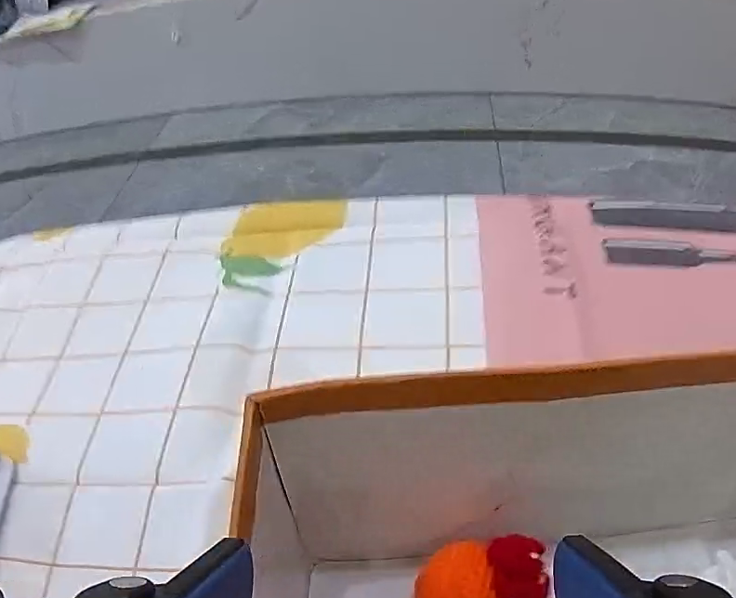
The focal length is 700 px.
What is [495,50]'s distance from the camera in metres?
1.497

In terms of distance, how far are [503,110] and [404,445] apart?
4.624 ft

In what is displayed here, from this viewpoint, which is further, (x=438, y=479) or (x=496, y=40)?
(x=496, y=40)

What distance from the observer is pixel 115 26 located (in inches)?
59.33

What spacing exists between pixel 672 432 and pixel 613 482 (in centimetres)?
3.2

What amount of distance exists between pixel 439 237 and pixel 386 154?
975mm

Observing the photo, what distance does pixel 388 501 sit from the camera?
0.249 m

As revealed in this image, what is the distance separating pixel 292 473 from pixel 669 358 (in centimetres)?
13.5

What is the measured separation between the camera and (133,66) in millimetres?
1580

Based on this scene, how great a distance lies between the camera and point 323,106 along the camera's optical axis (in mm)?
1600

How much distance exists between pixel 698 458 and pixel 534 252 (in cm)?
21.4

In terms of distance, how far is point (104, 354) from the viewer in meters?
0.402

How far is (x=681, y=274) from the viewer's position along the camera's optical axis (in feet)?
1.345

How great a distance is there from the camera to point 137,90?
162.3cm

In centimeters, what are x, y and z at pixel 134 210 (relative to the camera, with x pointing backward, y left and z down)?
(-133.3, 46.7, -18.5)

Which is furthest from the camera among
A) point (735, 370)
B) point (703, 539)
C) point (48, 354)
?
point (48, 354)

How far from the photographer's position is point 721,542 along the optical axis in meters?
0.262

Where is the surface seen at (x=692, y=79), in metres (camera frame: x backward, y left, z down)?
(-1.471, -0.759, -0.545)

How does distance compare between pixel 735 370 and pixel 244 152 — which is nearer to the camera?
pixel 735 370

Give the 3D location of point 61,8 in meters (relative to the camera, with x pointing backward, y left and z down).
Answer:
(-1.614, 0.815, -0.794)

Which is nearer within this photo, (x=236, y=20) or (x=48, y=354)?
(x=48, y=354)

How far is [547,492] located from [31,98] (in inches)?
70.59

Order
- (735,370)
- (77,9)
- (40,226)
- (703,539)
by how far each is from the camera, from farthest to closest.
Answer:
(77,9)
(40,226)
(703,539)
(735,370)
